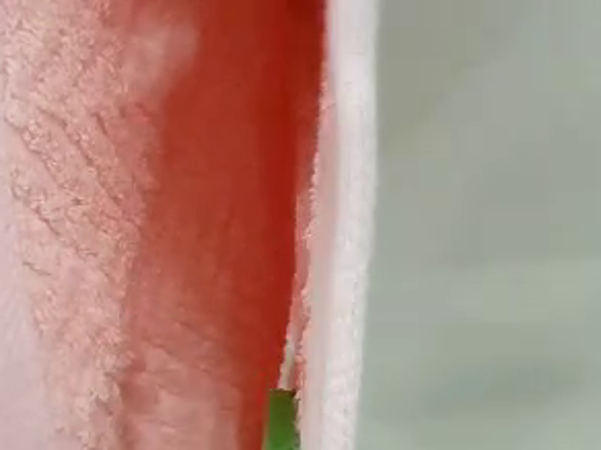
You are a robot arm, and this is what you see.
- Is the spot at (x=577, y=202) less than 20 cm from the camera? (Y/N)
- N
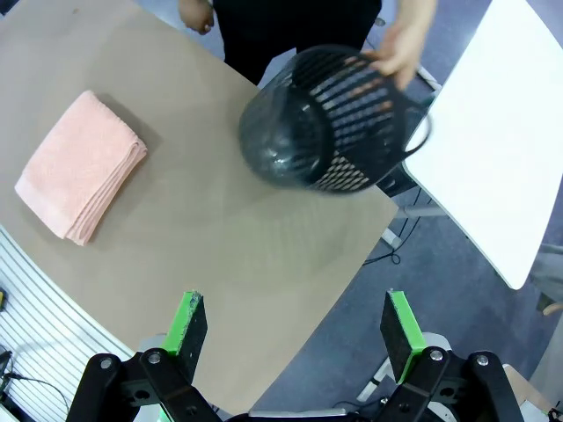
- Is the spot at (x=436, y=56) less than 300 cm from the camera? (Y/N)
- Y
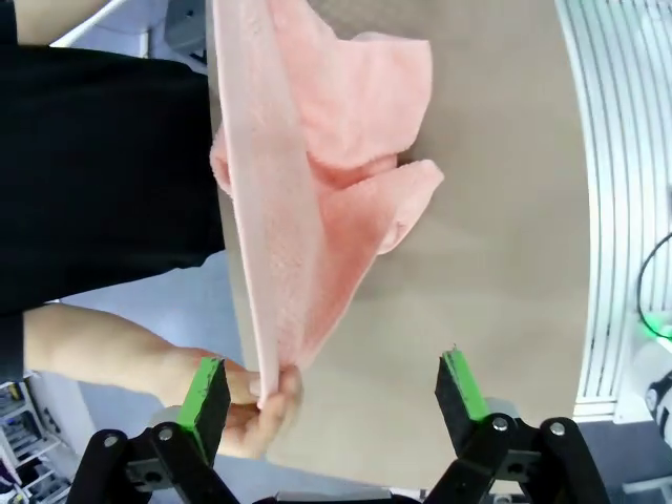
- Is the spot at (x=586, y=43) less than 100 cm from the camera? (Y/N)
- Y
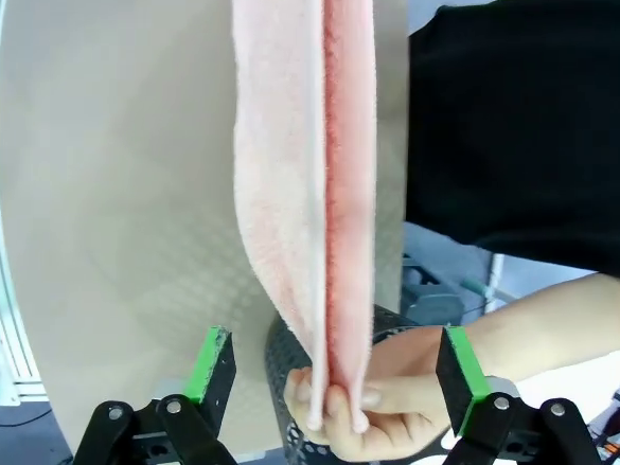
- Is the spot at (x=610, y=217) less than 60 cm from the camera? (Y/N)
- Y
